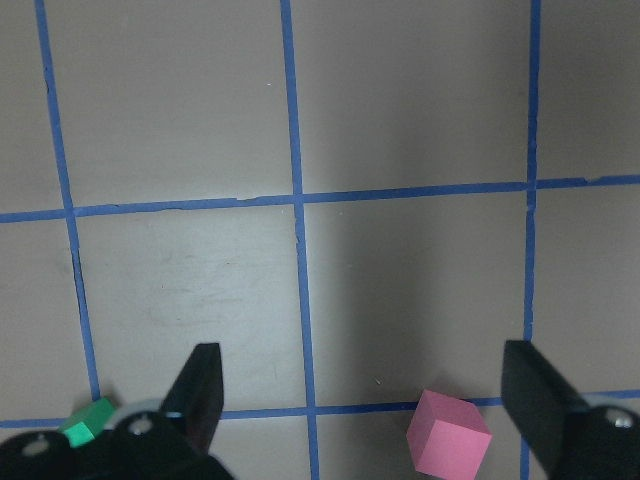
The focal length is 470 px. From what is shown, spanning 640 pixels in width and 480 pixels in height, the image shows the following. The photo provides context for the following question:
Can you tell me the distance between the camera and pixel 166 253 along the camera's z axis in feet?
1.609

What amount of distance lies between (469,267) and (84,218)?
405 mm

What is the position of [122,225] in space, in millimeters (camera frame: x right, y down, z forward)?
(-214, -14, 486)

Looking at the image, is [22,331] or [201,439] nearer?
[201,439]

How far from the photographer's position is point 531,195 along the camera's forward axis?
48.0cm

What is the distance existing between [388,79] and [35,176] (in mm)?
371

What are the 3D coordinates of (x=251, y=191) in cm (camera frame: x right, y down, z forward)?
(-7.9, -4.8, 48.0)

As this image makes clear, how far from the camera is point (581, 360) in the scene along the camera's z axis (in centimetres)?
51.0

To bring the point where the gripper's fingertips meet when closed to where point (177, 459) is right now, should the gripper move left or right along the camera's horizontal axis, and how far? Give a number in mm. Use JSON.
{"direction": "left", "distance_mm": 38}

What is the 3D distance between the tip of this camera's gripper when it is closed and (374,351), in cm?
36.1

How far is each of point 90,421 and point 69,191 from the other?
0.782 ft

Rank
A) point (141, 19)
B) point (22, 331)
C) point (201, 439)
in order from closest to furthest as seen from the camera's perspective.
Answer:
point (201, 439)
point (141, 19)
point (22, 331)

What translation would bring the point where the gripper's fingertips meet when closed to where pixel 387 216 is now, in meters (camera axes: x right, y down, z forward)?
(0.050, -0.062, 0.325)

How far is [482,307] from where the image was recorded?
1.640 ft

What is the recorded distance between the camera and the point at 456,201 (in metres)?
0.481

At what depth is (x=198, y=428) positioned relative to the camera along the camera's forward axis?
0.391 feet

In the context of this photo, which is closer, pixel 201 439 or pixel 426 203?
pixel 201 439

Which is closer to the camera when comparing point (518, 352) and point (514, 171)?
point (518, 352)

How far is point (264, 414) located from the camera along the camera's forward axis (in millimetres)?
521

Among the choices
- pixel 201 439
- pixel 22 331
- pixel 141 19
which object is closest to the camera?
pixel 201 439

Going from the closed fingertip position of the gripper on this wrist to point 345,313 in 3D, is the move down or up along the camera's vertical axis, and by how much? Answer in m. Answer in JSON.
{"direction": "down", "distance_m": 0.041}

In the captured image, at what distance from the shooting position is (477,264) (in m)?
0.492

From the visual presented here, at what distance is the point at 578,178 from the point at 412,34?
0.223 meters

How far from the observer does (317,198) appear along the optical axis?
481mm

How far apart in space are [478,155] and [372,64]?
140 mm

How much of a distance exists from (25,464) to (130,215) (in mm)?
429

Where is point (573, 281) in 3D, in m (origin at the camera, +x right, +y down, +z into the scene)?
(0.260, 0.045, 0.495)
